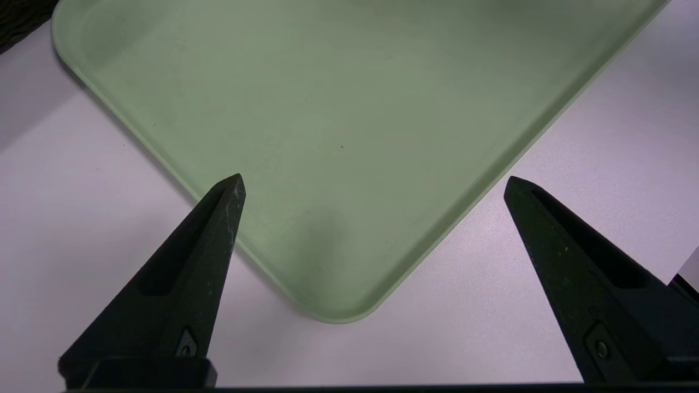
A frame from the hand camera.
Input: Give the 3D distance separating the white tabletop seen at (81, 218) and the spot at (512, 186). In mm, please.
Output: approx. 237mm
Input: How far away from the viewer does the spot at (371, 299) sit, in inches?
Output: approx. 8.6in
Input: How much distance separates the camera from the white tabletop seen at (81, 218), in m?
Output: approx. 0.212m
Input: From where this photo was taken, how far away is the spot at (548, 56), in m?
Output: approx. 0.257m
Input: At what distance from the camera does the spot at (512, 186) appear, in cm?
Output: approx. 11.4cm
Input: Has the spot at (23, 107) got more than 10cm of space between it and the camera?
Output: yes
